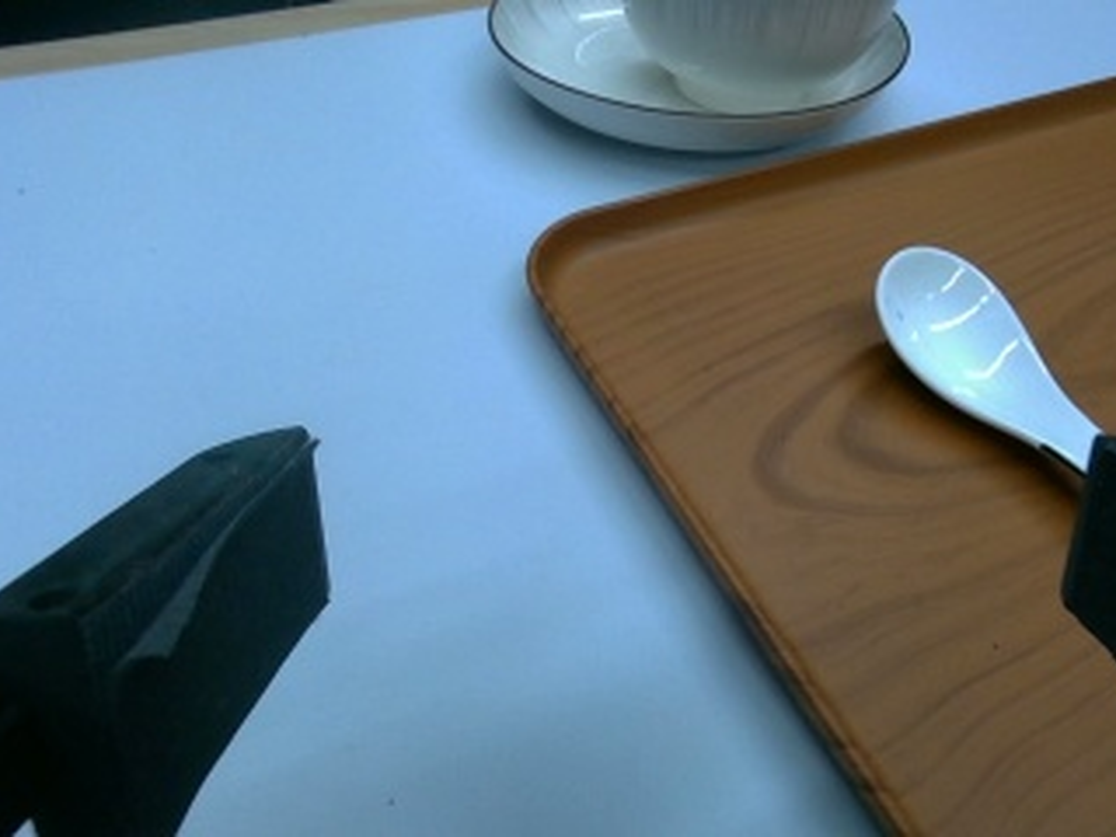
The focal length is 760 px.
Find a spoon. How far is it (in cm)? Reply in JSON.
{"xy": [981, 353], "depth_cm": 22.1}
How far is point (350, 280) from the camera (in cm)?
25.3
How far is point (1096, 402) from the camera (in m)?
0.223
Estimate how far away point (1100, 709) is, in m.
0.162
